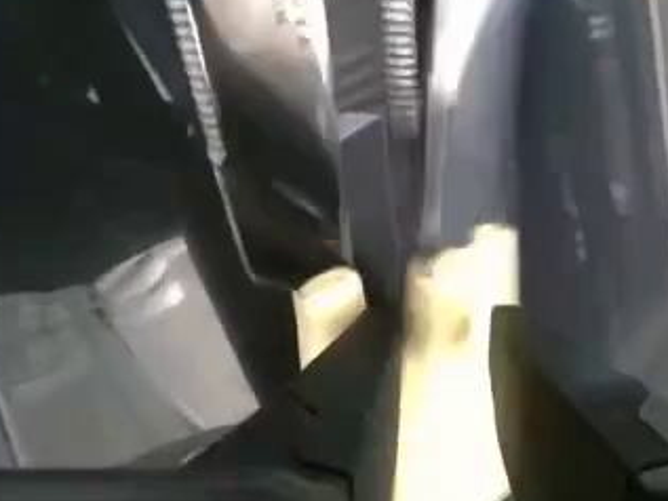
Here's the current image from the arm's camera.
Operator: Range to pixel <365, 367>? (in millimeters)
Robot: Pixel <365, 367> sits about 85 mm away.
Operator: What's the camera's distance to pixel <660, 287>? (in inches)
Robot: Maybe 6.3 in.
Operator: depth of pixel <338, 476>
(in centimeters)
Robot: It's 6.2 cm away.
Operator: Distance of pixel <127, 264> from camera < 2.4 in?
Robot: No
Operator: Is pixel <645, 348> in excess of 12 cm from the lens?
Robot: Yes
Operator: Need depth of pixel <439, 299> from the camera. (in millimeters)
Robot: Close to 119 mm.
